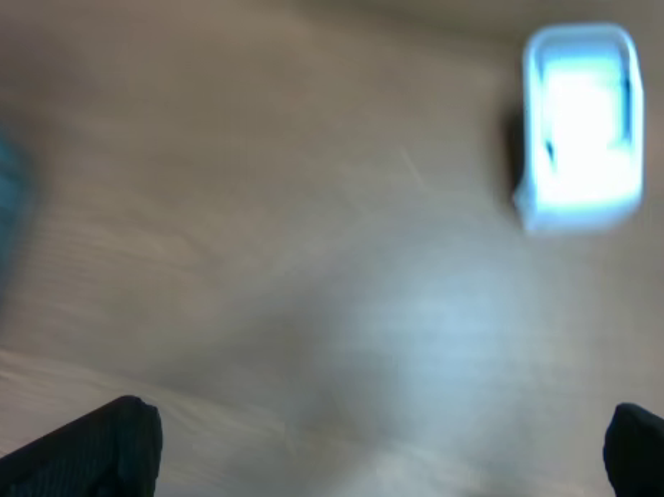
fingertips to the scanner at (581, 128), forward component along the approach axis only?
0.293 metres.
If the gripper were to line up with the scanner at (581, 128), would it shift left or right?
Right.
